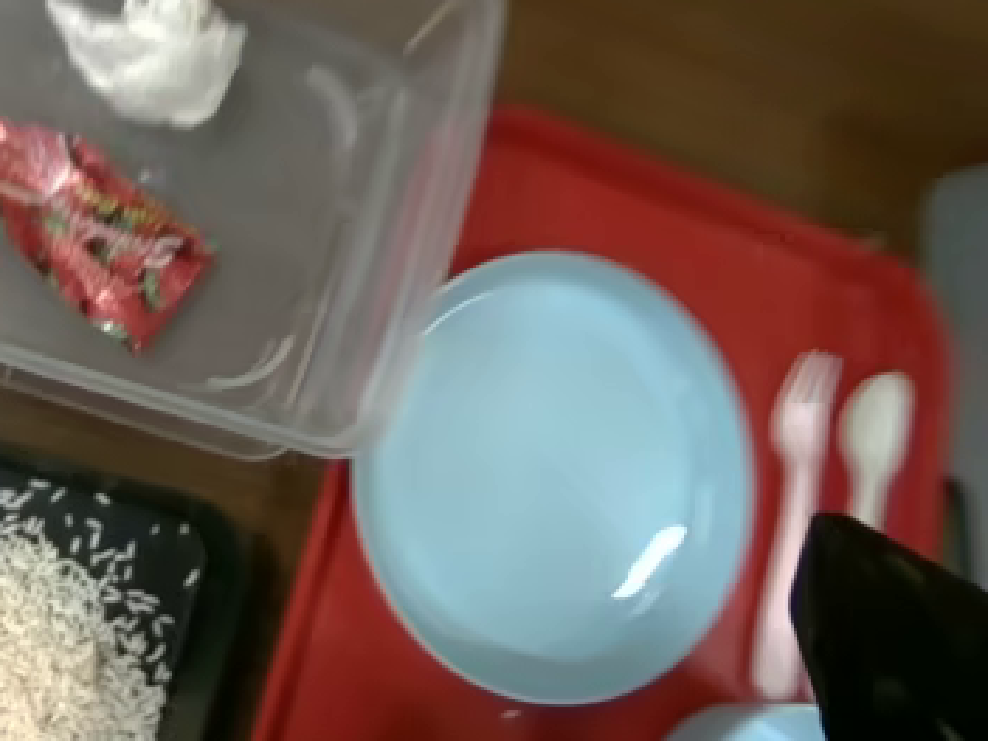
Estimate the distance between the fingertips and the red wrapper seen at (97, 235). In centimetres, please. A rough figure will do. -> 28 cm
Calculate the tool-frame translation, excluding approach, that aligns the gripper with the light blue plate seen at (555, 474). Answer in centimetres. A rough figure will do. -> 8 cm to the right; 20 cm down
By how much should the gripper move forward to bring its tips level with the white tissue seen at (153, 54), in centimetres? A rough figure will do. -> 27 cm
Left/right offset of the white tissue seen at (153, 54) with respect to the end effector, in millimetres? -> 78 mm to the left
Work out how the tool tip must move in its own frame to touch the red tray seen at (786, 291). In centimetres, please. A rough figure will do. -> 21 cm to the right; 15 cm down; 33 cm forward
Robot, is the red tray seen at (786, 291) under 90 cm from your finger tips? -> yes
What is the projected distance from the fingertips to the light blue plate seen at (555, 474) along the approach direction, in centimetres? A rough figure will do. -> 24 cm
